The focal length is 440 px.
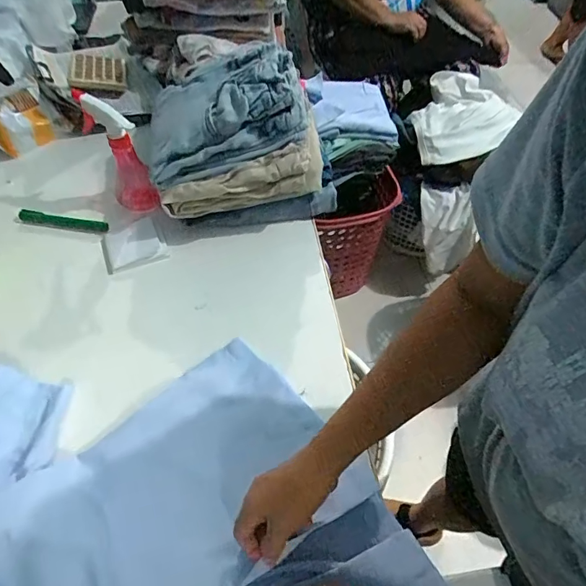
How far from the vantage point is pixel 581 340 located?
9.08 inches

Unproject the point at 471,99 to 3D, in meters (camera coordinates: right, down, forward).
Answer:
(0.547, -0.594, 1.364)

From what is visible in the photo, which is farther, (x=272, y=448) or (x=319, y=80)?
(x=319, y=80)

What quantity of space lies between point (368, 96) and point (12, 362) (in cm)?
100.1

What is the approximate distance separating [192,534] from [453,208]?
1069 millimetres

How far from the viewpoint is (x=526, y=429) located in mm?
295

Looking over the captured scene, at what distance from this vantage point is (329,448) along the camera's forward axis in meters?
0.388

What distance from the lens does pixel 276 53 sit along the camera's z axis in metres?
0.598

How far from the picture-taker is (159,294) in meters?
0.642

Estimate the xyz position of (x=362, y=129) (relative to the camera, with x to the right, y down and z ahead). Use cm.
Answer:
(17.1, -40.5, 109.7)

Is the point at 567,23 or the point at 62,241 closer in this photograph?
the point at 62,241

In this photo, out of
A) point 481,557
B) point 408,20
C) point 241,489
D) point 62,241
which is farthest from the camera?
point 408,20

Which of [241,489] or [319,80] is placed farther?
[319,80]

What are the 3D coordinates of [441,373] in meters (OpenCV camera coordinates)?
(0.131, 0.071, 0.389)

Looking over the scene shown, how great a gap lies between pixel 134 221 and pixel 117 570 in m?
0.483

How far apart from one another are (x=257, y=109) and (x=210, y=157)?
0.298 feet

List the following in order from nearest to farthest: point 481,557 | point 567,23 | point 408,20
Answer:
1. point 481,557
2. point 408,20
3. point 567,23

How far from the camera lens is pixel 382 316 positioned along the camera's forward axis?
1428 millimetres

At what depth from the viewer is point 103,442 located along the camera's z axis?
489 mm

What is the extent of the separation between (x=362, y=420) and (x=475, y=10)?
1766mm

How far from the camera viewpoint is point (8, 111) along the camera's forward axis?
0.791 m

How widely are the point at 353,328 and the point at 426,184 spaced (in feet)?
1.607

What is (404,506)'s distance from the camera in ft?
3.453
